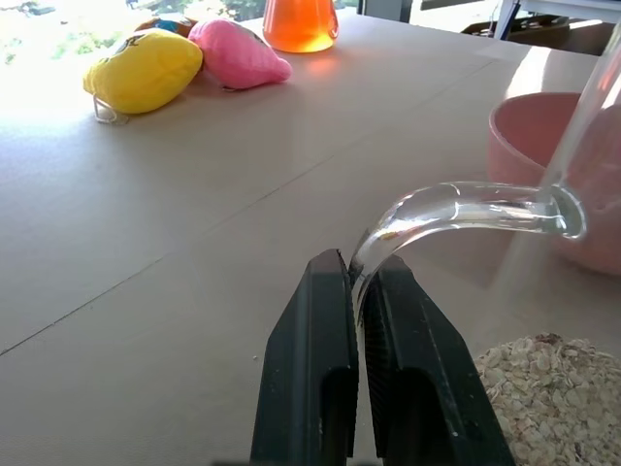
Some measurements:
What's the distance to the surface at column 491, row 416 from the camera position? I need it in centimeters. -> 5.7 centimeters from the camera.
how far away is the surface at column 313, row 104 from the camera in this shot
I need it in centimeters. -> Somewhere near 36.7 centimeters.
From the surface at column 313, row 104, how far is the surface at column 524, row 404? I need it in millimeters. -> Roughly 316 millimeters in a straight line.
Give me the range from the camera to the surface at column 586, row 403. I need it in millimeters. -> It's about 111 millimeters away.
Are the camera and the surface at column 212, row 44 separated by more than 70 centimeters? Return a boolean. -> False
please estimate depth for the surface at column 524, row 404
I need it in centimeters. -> It's roughly 11.1 centimeters from the lens.
